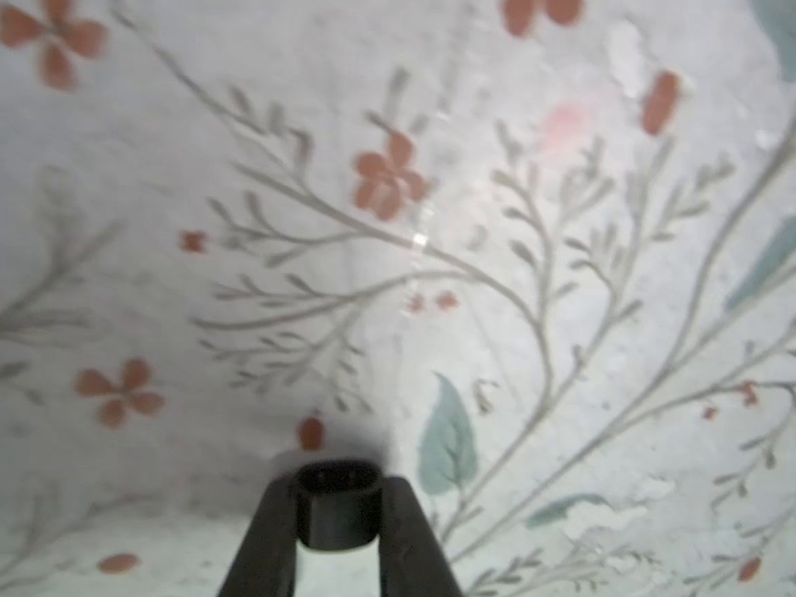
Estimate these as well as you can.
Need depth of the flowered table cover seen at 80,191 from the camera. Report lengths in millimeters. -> 70 millimeters
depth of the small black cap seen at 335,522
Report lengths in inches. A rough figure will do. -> 3 inches
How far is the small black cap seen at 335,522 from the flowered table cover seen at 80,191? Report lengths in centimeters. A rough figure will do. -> 7 centimeters
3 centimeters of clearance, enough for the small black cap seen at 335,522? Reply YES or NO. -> YES
